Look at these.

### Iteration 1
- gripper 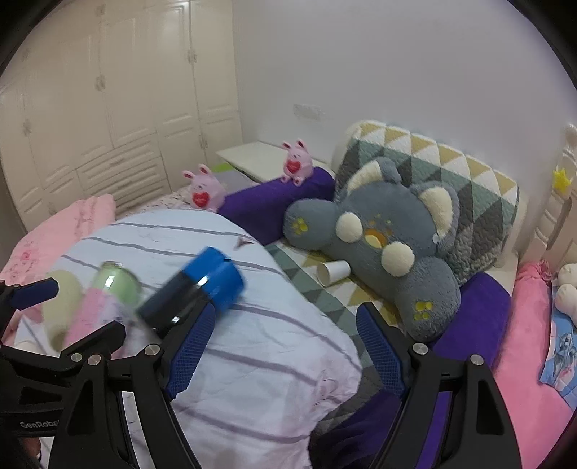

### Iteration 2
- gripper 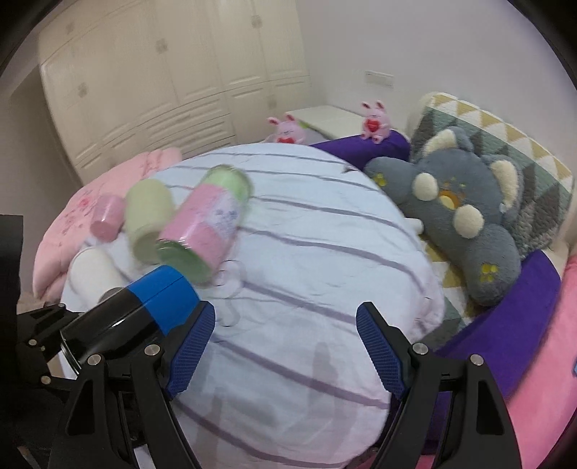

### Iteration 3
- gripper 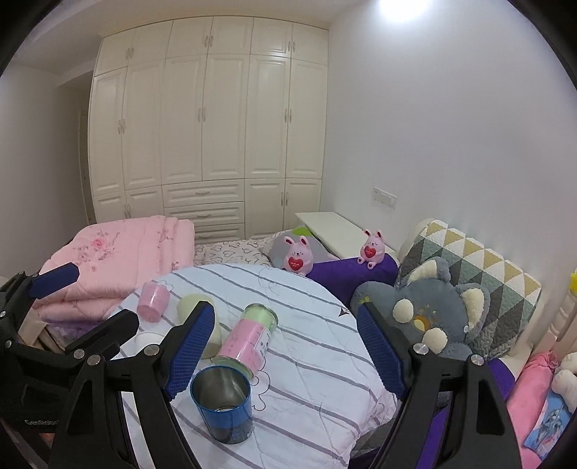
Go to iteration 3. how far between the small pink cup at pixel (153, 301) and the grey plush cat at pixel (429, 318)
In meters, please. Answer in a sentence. They're about 0.815 meters apart.
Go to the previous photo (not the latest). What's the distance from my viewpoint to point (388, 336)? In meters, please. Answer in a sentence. Point (388, 336) sits about 0.080 meters away.
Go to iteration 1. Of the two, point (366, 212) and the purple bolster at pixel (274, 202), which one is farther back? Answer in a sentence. My answer is the purple bolster at pixel (274, 202).
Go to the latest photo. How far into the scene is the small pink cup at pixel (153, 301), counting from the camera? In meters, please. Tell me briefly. Approximately 0.390 meters.
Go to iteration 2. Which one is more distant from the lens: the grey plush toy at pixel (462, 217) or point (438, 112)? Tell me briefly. Point (438, 112), by depth.
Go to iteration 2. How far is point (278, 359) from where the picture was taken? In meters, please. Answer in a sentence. Its depth is about 0.153 meters.
